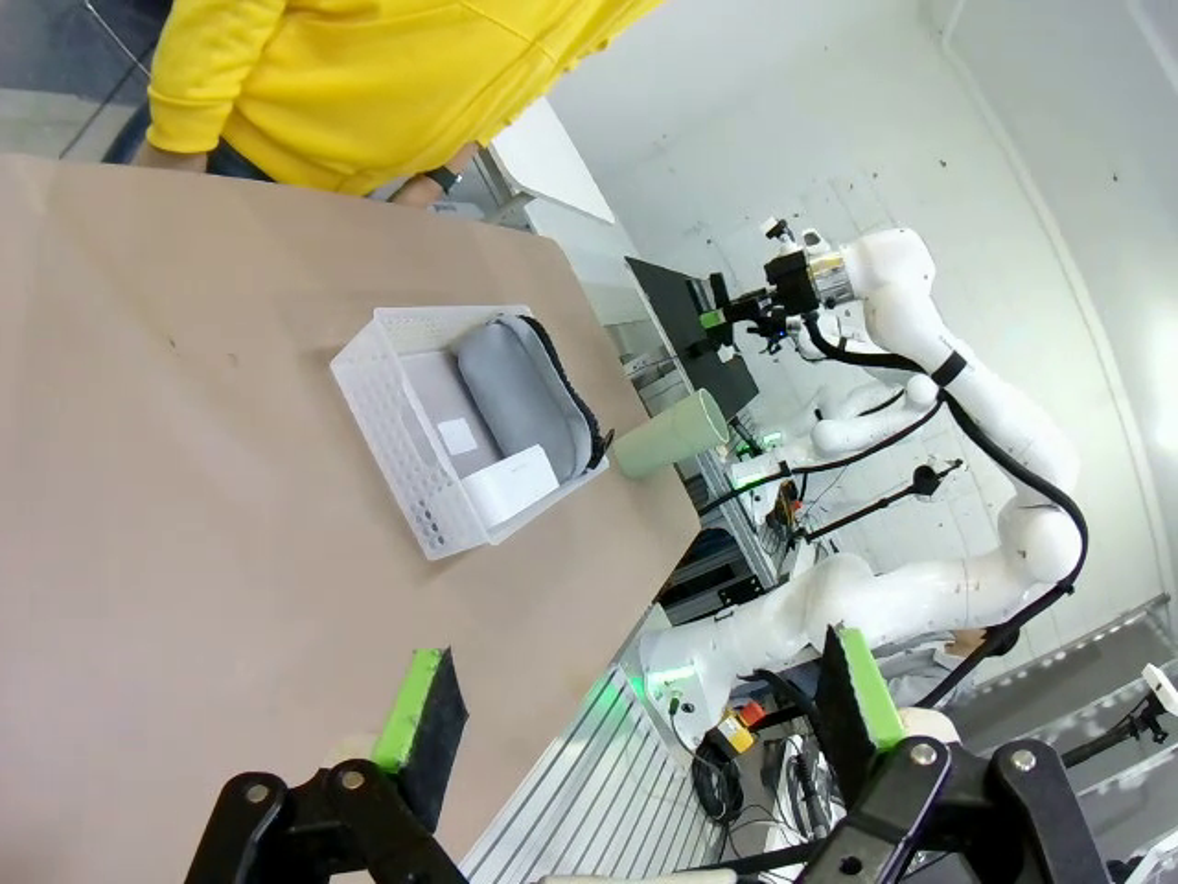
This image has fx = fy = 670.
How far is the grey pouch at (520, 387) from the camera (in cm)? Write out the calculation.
True size ~ 18.7 cm
Opposite edges: (481, 326), (577, 474)
Apparent size = sqrt((577 - 481)**2 + (474 - 326)**2) = 176 px
Depth = focal length * true size / apparent size = 670 * 18.7 / 176 = 71.2 cm
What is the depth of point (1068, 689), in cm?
233.9
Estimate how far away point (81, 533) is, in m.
0.30
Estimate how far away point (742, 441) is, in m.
2.32
